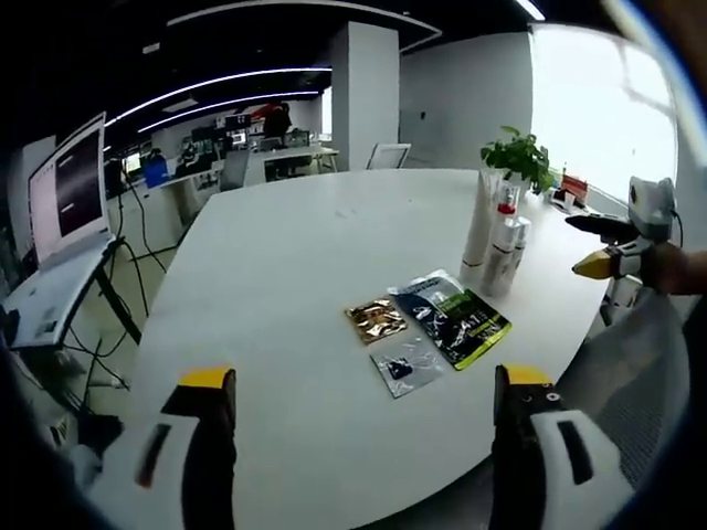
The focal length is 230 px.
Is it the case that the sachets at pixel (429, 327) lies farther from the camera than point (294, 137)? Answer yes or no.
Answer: No
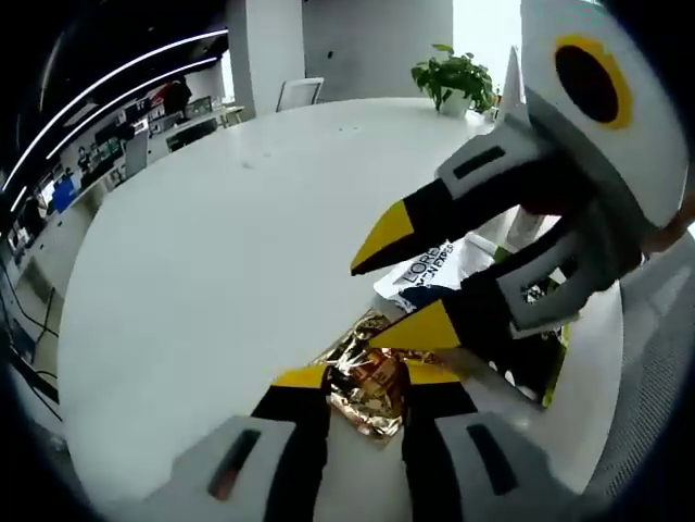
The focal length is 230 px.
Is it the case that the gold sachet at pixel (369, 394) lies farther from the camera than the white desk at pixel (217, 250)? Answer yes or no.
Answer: No
